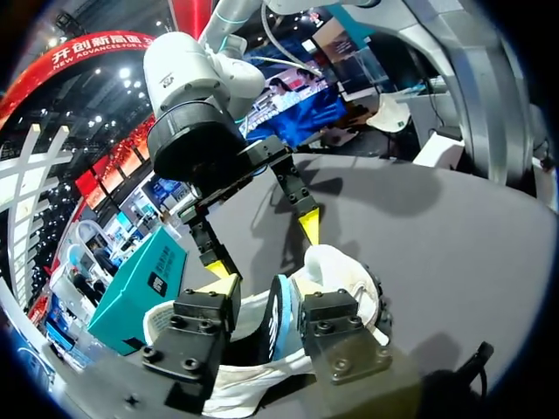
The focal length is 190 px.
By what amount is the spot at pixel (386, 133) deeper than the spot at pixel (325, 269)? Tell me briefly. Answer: 142.6 cm behind.
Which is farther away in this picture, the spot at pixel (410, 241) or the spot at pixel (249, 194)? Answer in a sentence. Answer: That's the spot at pixel (249, 194).
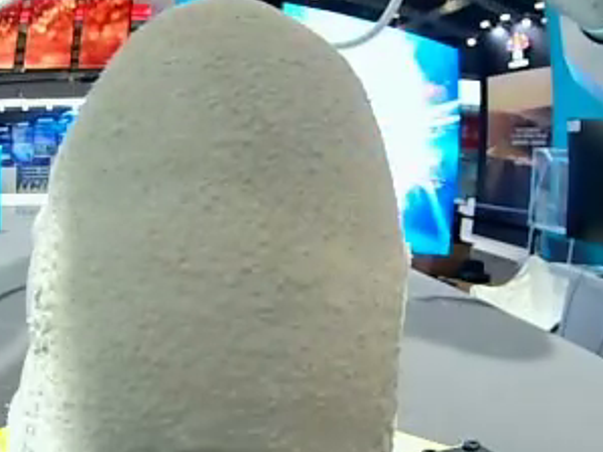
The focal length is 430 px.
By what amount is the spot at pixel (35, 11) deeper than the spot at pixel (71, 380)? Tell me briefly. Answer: 456.9 cm behind.
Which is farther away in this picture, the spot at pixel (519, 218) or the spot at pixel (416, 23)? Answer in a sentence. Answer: That's the spot at pixel (416, 23).
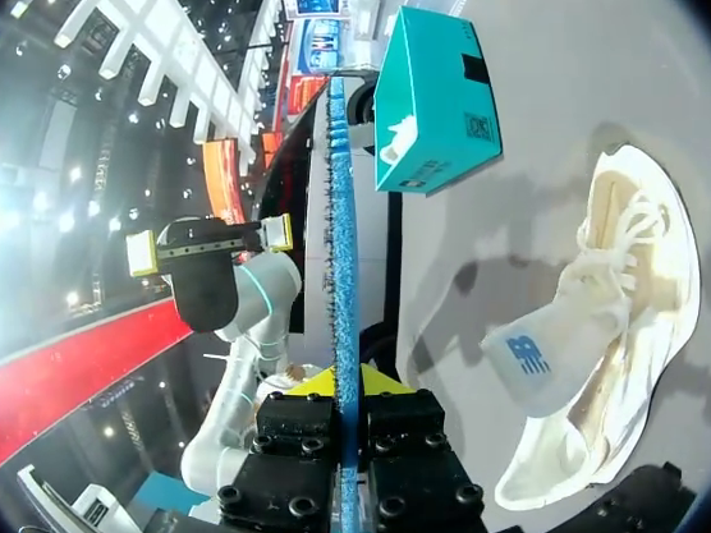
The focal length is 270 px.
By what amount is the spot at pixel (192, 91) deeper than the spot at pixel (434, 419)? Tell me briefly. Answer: 455.3 cm behind.
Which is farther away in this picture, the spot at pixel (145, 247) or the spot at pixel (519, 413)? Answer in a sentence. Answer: That's the spot at pixel (519, 413).
